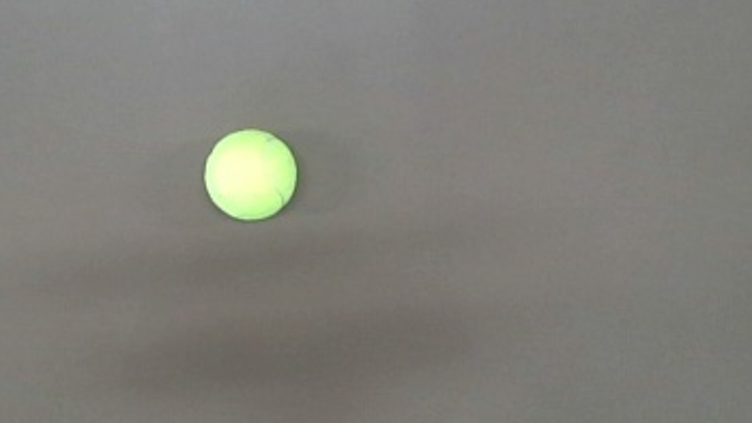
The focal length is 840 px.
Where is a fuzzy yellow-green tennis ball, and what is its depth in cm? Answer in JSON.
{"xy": [252, 166], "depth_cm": 59.0}
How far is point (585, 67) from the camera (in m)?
0.614
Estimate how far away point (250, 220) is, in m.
0.618
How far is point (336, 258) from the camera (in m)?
0.645
